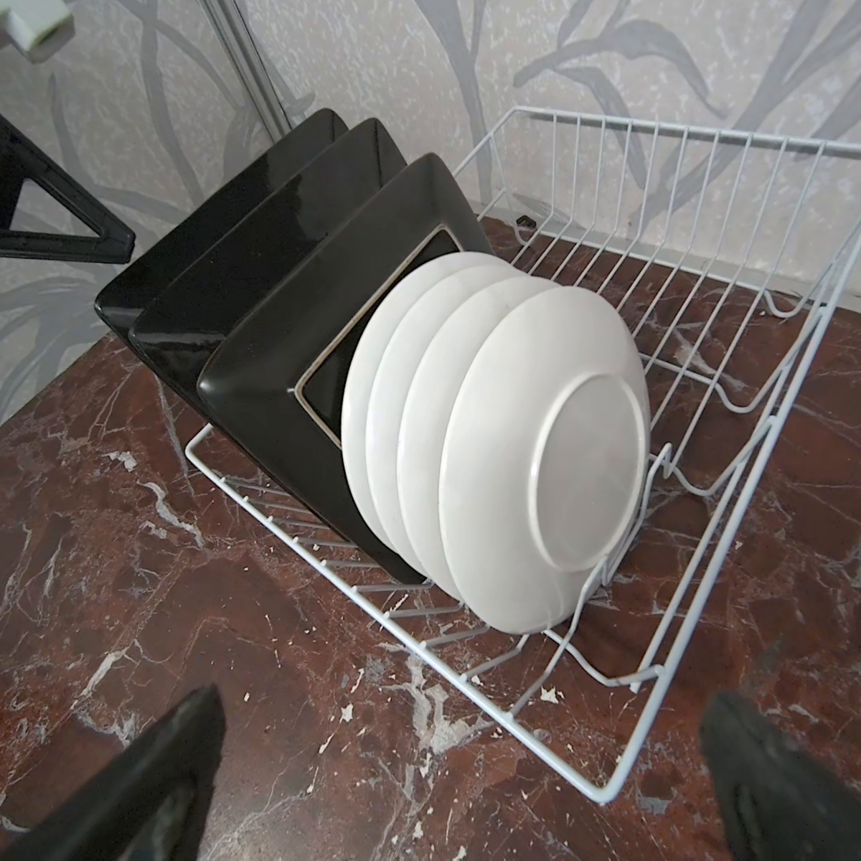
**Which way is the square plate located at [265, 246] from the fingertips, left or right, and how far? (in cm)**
11.1 centimeters left

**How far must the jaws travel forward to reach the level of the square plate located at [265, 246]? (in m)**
0.250 meters

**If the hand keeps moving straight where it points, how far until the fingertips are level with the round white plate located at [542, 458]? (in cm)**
15.6 centimeters

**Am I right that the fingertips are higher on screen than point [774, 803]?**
yes

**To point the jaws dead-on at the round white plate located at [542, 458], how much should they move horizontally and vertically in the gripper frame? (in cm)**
4.7 centimeters right, 3.6 centimeters down

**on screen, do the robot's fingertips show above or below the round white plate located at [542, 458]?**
below

